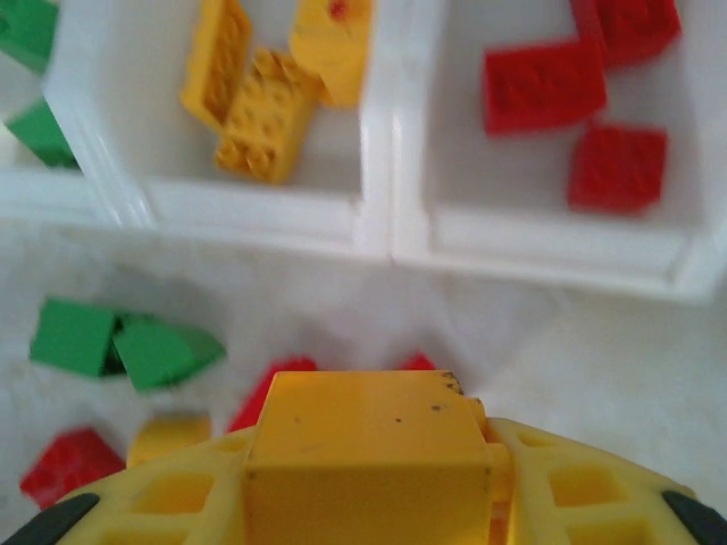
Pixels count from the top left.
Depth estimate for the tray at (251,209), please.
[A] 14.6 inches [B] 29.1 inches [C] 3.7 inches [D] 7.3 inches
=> [D] 7.3 inches
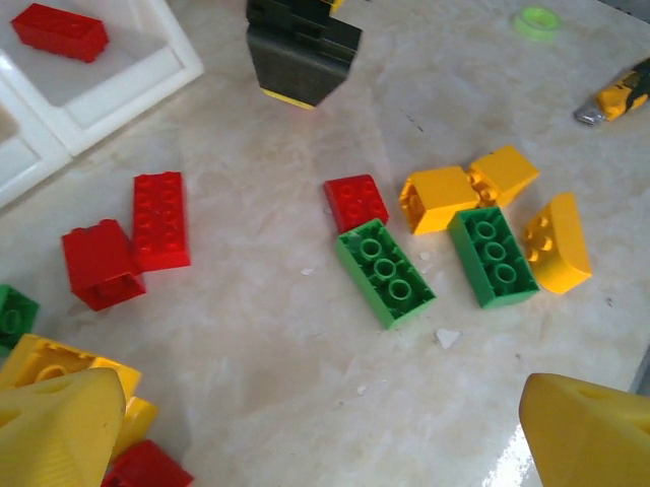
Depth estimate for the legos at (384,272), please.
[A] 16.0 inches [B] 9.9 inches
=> [B] 9.9 inches
